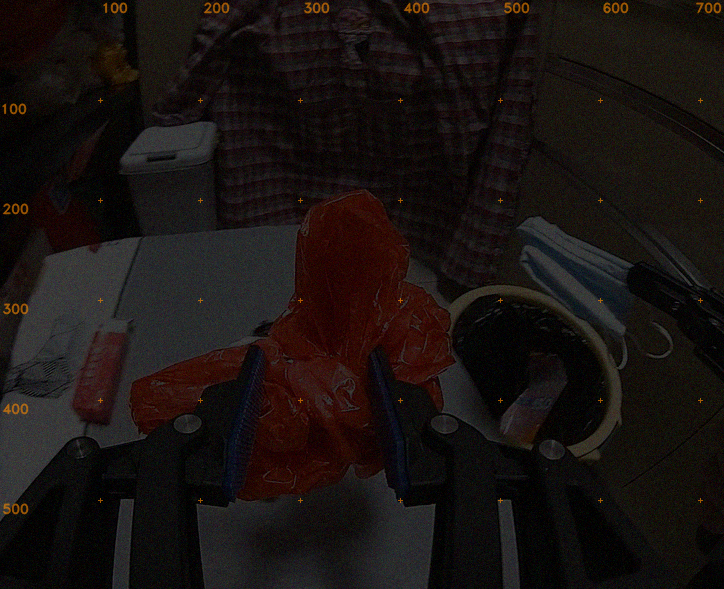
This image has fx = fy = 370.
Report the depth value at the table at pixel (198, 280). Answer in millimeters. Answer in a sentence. Measured from the camera, the table at pixel (198, 280) is 406 mm away.
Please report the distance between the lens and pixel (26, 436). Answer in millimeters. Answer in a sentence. From the viewpoint of this photo, pixel (26, 436) is 209 mm away.
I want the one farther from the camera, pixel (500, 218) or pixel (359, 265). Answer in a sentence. Depth comparison of pixel (500, 218) and pixel (359, 265): the farther is pixel (500, 218).
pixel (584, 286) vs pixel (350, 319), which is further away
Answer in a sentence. Looking at pixel (584, 286) and pixel (350, 319), the one further back is pixel (584, 286).
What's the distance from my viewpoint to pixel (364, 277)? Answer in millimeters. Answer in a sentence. The camera sees pixel (364, 277) at a depth of 116 mm.
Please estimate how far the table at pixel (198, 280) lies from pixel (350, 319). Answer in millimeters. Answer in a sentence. The table at pixel (198, 280) and pixel (350, 319) sit about 345 mm from each other.
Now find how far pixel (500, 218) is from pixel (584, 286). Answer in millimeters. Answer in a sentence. The segment joining pixel (584, 286) and pixel (500, 218) has a length of 564 mm.
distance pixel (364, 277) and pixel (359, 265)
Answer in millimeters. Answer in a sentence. The real-world distance between pixel (364, 277) and pixel (359, 265) is approximately 4 mm.
